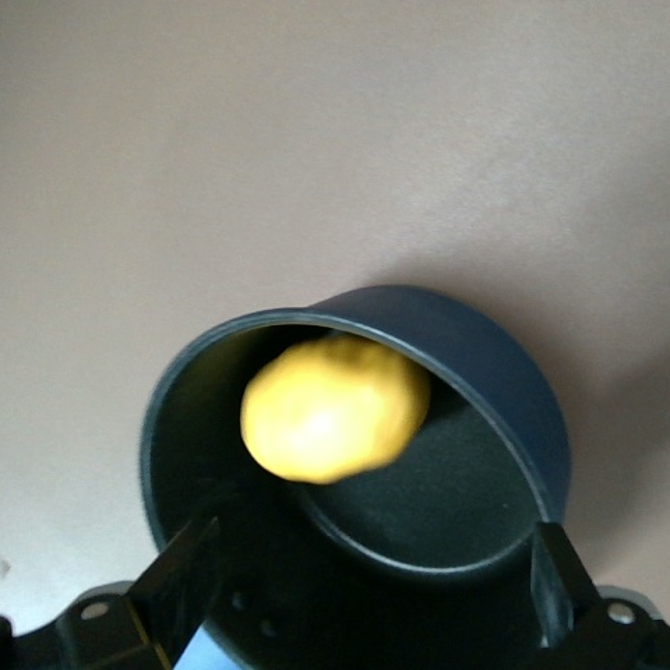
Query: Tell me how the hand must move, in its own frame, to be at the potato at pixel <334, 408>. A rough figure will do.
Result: About 2cm left, 3cm up and 5cm forward.
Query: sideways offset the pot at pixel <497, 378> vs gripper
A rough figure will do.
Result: From here, 4cm right.
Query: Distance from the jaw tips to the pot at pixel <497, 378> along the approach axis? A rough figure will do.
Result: 3cm forward.
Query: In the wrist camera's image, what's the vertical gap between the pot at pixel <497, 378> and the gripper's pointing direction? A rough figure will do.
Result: I'd say 4cm up.
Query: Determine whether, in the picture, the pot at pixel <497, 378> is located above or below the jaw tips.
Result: In the picture, the pot at pixel <497, 378> is above the jaw tips.
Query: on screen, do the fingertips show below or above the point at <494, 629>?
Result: In the photo, the fingertips are above the point at <494, 629>.
